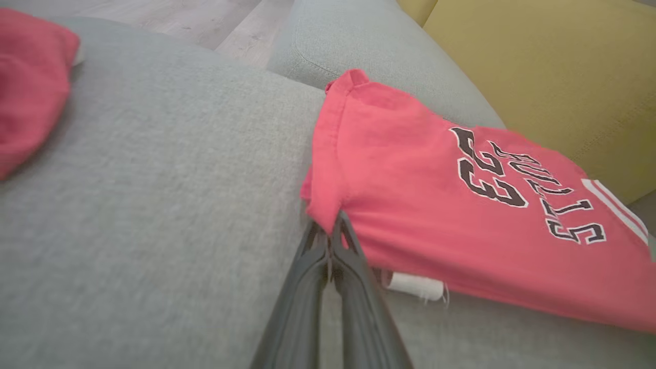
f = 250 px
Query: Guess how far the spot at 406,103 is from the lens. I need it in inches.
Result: 9.8 inches
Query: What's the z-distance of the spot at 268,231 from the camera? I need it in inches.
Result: 5.0 inches
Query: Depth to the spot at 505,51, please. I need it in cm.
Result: 71.5 centimetres
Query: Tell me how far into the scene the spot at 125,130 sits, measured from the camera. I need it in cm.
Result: 13.7 centimetres
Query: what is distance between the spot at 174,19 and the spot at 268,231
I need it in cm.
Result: 134.7 centimetres
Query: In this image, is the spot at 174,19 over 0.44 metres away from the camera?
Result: yes
